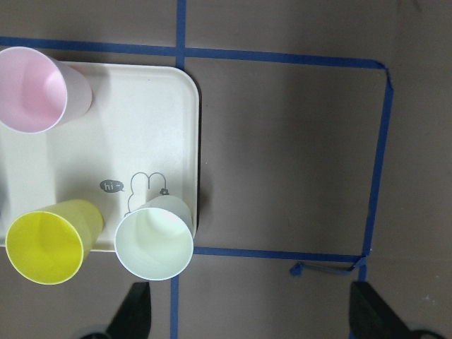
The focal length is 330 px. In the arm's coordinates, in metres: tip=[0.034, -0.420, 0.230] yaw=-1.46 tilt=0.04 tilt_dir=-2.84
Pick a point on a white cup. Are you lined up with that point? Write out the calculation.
White cup: pixel (154, 236)
Spot straight below the gripper: (237, 187)
Offset right in the image: about -0.103 m
Offset up in the image: about -0.056 m
Image right, in the arm's axes = (cos(yaw), sin(yaw)) = (cos(-1.46), sin(-1.46)) = (0.111, -0.994)
Image up, in the arm's axes = (-sin(yaw), cos(yaw)) = (0.994, 0.111)
Move = offset right * image right + offset up * image up = -0.103 * (0.111, -0.994) + (-0.056) * (0.994, 0.111) = (-0.067, 0.096) m
Goal = tip + move = (0.034, -0.420) + (-0.067, 0.096) = (-0.033, -0.324) m
Length of the move = sqrt((-0.067)^2 + 0.096^2) = 0.117 m
Lined up (within 0.02 m)? 0.117 >= 0.02, so no
